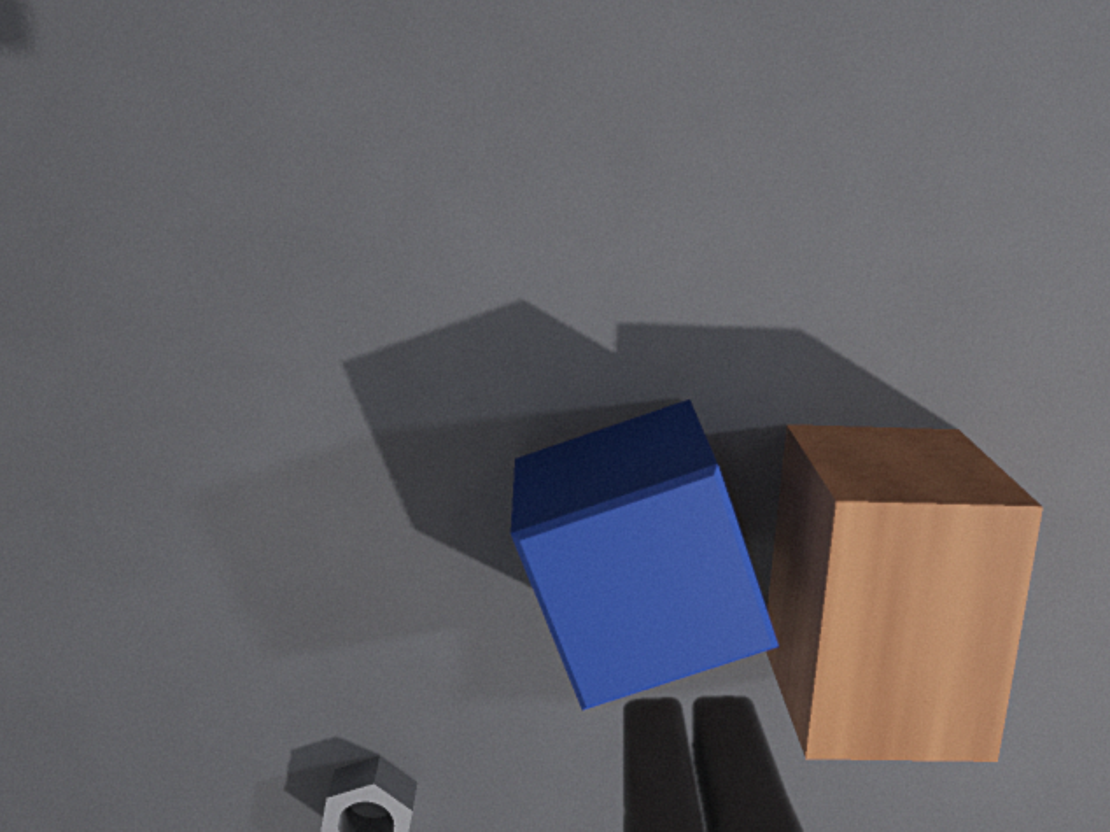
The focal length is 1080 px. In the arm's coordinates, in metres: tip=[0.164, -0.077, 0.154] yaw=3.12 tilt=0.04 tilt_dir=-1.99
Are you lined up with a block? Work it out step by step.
Block: at (636, 556)
Spot straight below the gripper: (612, 382)
Offset right in the image ≈ 0.001 m
Offset up in the image ≈ -0.017 m
Image right, in the arm's axes = (cos(yaw), sin(yaw)) = (cos(3.12), sin(3.12)) = (-1.000, 0.022)
Image up, in the arm's axes = (-sin(yaw), cos(yaw)) = (-0.022, -1.000)
Move = offset right × image right + offset up × image up = 0.001 × (-1.000, 0.022) + (-0.017) × (-0.022, -1.000) = (-0.001, 0.017) m
Target = tip + move = (0.164, -0.077) + (-0.001, 0.017) = (0.163, -0.060) m
Length of the move = √((-0.001)² + 0.017²) = 0.017 m
Lined up (within 0.02 m)? 0.017 < 0.02, so yes
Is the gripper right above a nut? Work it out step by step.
Nut: at (370, 787)
Spot straight below the gripper: (612, 382)
Offset right in the image ≈ -0.045 m
Offset up in the image ≈ -0.074 m
Image right, in the arm's axes = (cos(yaw), sin(yaw)) = (cos(3.12), sin(3.12)) = (-1.000, 0.022)
Image up, in the arm's axes = (-sin(yaw), cos(yaw)) = (-0.022, -1.000)
Move = offset right × image right + offset up × image up = -0.045 × (-1.000, 0.022) + (-0.074) × (-0.022, -1.000) = (0.047, 0.073) m
Target = tip + move = (0.164, -0.077) + (0.047, 0.073) = (0.211, -0.004) m
Length of the move = √(0.047² + 0.073²) = 0.087 m
Lined up (within 0.02 m)? 0.087 ≥ 0.02, so no
